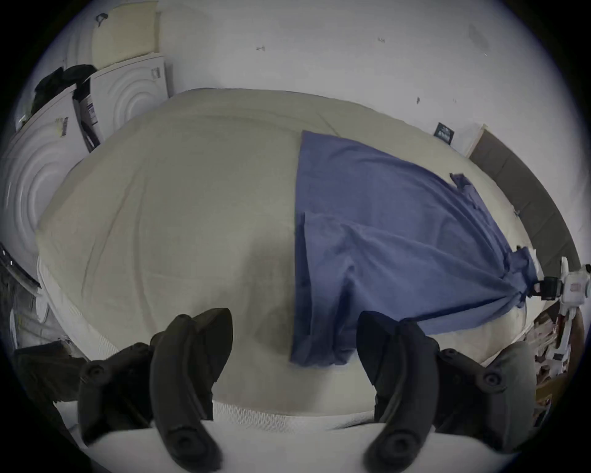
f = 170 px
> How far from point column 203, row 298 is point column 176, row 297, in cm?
2.7 centimeters
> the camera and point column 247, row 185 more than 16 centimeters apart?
Yes
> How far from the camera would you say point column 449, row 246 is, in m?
0.196 meters
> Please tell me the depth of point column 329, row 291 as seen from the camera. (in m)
0.134 meters
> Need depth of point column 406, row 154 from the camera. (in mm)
372 millimeters
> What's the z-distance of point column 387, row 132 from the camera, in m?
0.460 meters
